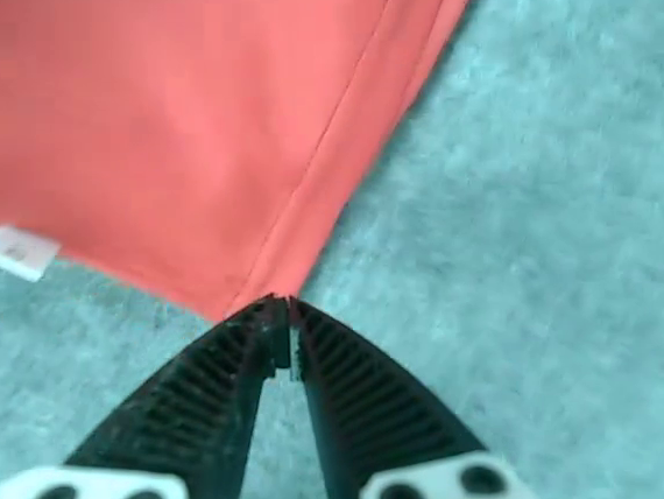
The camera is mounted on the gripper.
| the small white label near 18,252 distance from viewpoint | 159 millimetres |
| pixel 128,469 z distance from camera | 80 millimetres |
| pixel 460,311 z-depth | 200 millimetres |
| distance from camera to pixel 30,469 | 192 millimetres |
| range to pixel 459,398 | 211 millimetres |
| measured depth of pixel 500,250 | 195 millimetres |
| distance camera to pixel 559,391 | 216 millimetres |
| pixel 128,469–the small white label near 18,252 distance | 107 millimetres |
